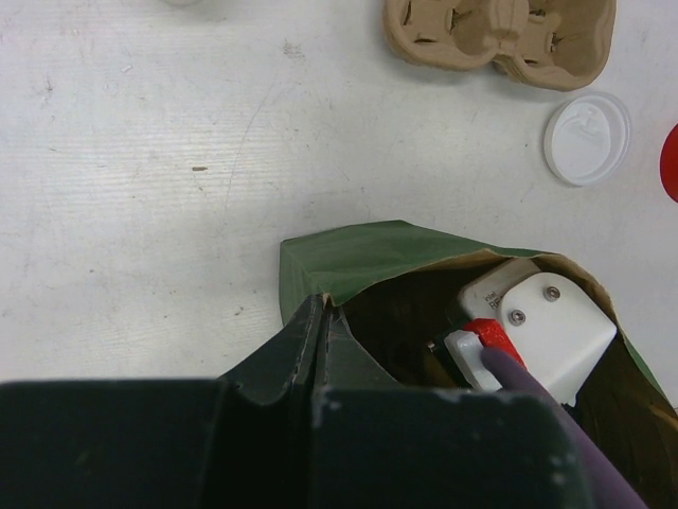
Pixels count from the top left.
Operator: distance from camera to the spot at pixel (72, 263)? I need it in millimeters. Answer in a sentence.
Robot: The spot at pixel (72, 263) appears at a camera distance of 342 mm.
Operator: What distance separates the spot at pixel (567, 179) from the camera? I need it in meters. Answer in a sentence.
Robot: The estimated depth of the spot at pixel (567, 179) from the camera is 0.433 m.
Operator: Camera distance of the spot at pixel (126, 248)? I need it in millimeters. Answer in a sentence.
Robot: In this image, the depth of the spot at pixel (126, 248) is roughly 350 mm.
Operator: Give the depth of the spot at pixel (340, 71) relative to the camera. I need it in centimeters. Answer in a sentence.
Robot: Relative to the camera, the spot at pixel (340, 71) sits at a depth of 37.2 cm.
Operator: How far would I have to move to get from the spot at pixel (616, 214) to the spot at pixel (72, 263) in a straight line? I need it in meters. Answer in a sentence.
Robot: The vector from the spot at pixel (616, 214) to the spot at pixel (72, 263) has a length of 0.555 m.
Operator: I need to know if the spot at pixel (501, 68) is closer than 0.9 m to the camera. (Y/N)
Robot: Y.
